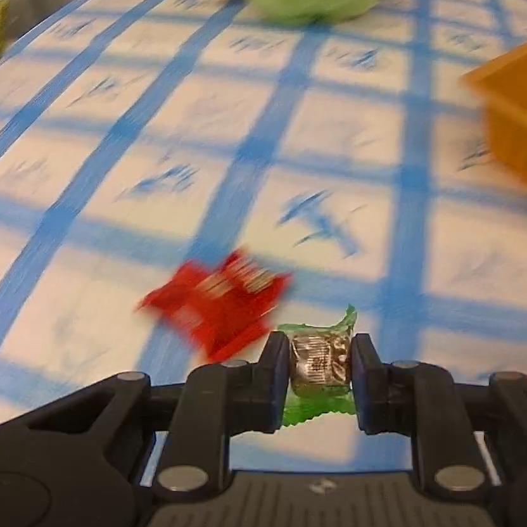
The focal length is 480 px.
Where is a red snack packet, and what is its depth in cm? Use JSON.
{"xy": [220, 308], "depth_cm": 23.6}
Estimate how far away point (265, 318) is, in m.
0.254
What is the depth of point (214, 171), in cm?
33.5
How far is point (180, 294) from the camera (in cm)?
23.7
